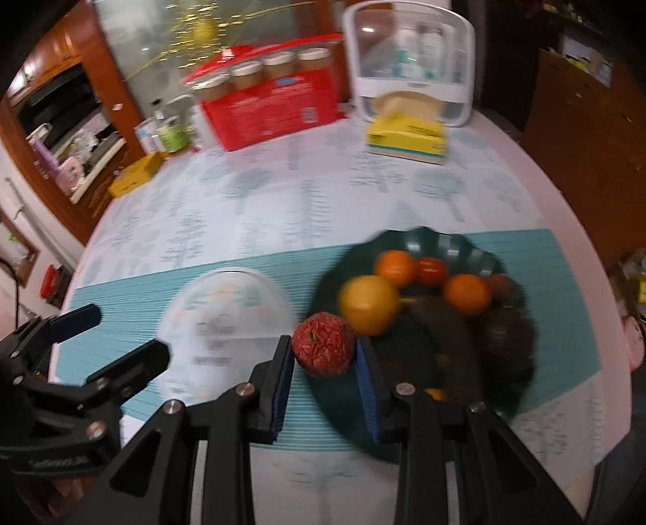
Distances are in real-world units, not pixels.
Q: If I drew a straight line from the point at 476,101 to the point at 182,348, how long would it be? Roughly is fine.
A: ~3531 millimetres
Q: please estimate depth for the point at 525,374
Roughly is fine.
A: ~161 millimetres
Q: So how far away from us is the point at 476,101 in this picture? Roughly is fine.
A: ~2016 millimetres
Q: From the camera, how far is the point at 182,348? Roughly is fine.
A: ~260 millimetres
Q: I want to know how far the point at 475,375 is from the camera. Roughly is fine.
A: ~151 millimetres
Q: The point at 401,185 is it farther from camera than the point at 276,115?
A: no
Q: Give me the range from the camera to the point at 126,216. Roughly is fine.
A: ~462 millimetres
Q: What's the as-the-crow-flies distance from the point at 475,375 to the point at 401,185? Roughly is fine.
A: ~284 millimetres
